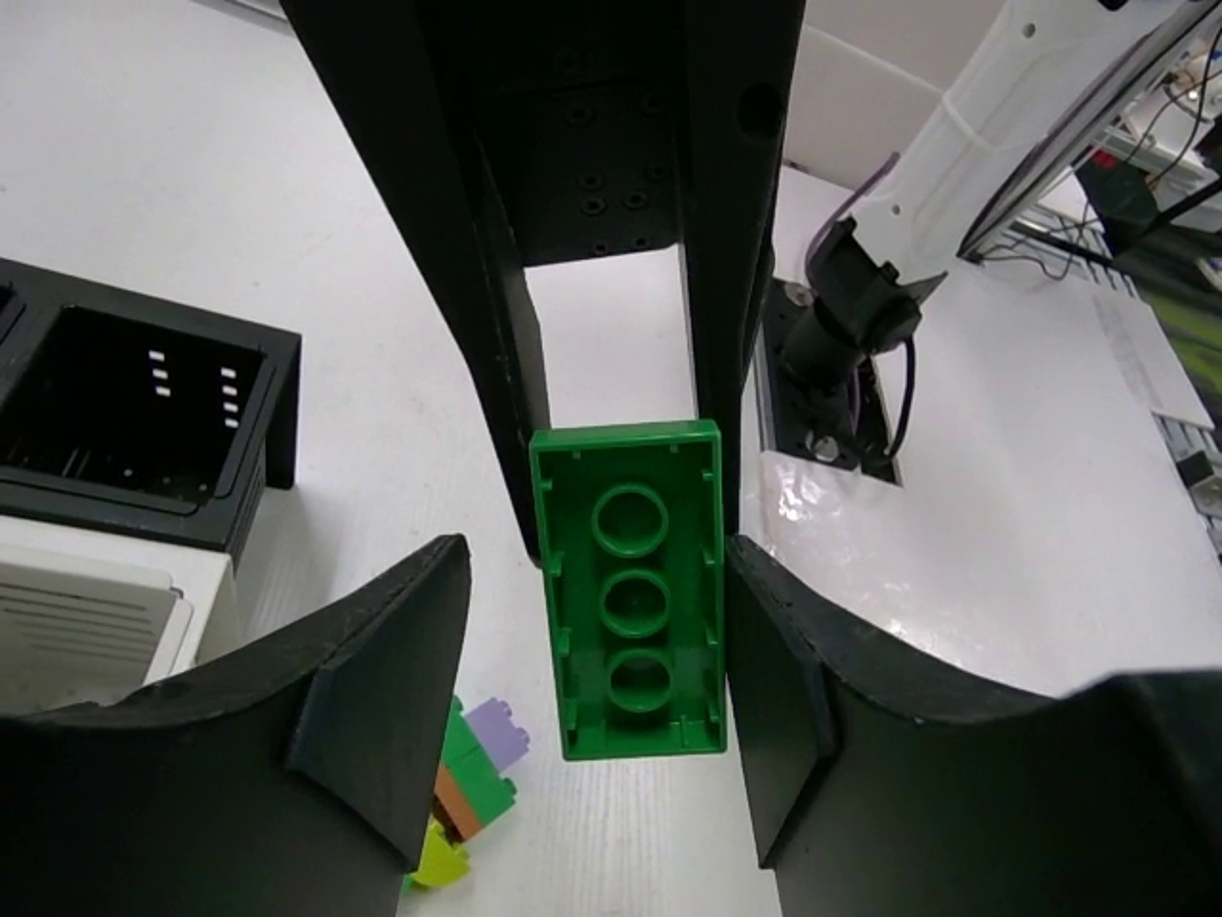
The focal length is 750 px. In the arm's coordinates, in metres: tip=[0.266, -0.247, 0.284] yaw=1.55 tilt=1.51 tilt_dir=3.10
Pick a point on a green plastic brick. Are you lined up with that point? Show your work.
Green plastic brick: at (625, 495)
Spot straight below the gripper: (587, 550)
Gap right in the picture ≈ 0.000 m
Gap up in the picture ≈ 0.000 m
Picture right, in the arm's axes = (cos(yaw), sin(yaw)) = (cos(1.55), sin(1.55)) = (0.021, 1.000)
Picture up, in the arm's axes = (-sin(yaw), cos(yaw)) = (-1.000, 0.021)
Move = gap right × picture right + gap up × picture up = 0.000 × (0.021, 1.000) + 0.000 × (-1.000, 0.021) = (0.000, 0.000) m
Goal = tip + move = (0.266, -0.247) + (0.000, 0.000) = (0.266, -0.247) m
Length of the move = √(0.000² + 0.000²) = 0.000 m
Lined up (within 0.02 m)? 0.000 < 0.02, so yes
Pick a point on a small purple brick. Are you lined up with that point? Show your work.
Small purple brick: at (489, 721)
Spot straight below the gripper: (587, 550)
Gap right in the picture ≈ 0.024 m, ignoring height (the point only appears left of the landing spot because of the viewpoint)
Gap up in the picture ≈ 0.038 m, ignoring height (the point only appears below the landing spot because of the viewpoint)
Picture right, in the arm's axes = (cos(yaw), sin(yaw)) = (cos(1.55), sin(1.55)) = (0.021, 1.000)
Picture up, in the arm's axes = (-sin(yaw), cos(yaw)) = (-1.000, 0.021)
Move = gap right × picture right + gap up × picture up = 0.024 × (0.021, 1.000) + 0.038 × (-1.000, 0.021) = (-0.037, 0.025) m
Goal = tip + move = (0.266, -0.247) + (-0.037, 0.025) = (0.229, -0.222) m
Length of the move = √((-0.037)² + 0.025²) = 0.045 m
Lined up (within 0.02 m)? 0.045 ≥ 0.02, so no
